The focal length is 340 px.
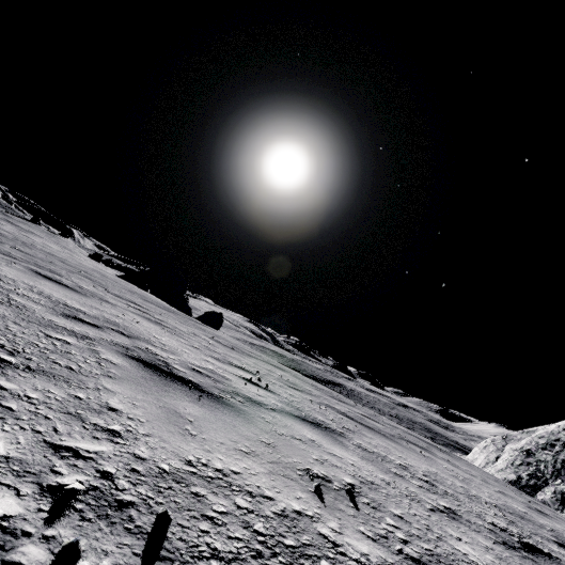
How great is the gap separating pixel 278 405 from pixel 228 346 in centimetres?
507

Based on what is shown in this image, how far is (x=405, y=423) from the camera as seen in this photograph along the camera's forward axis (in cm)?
6014

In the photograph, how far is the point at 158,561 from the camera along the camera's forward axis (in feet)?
3.03

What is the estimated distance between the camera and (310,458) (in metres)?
2.44

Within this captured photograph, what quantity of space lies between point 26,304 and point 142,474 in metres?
2.69

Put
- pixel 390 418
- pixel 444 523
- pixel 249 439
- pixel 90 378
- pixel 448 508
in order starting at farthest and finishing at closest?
pixel 390 418 → pixel 448 508 → pixel 444 523 → pixel 249 439 → pixel 90 378

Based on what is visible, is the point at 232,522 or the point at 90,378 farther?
the point at 90,378

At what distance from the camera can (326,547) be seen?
1381 millimetres

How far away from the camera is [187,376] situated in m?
3.23

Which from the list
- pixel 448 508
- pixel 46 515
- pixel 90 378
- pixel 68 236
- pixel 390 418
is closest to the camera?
pixel 46 515

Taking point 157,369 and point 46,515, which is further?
point 157,369

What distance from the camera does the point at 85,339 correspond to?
9.55ft

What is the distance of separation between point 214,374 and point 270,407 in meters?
0.81

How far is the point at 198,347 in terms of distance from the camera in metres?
5.80

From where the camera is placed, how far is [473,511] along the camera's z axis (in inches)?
131

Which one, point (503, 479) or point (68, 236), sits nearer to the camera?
point (503, 479)

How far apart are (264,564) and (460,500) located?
3407 mm

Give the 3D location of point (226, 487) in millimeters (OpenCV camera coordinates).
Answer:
(-251, 928, 1496)

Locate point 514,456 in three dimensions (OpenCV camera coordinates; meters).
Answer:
(8.59, 6.52, 12.60)

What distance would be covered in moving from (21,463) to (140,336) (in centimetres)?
326

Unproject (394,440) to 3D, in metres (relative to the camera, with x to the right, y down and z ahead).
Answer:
(1.94, 2.77, 5.86)

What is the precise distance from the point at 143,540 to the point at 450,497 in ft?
11.7

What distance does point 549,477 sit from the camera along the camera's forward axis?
10863 mm
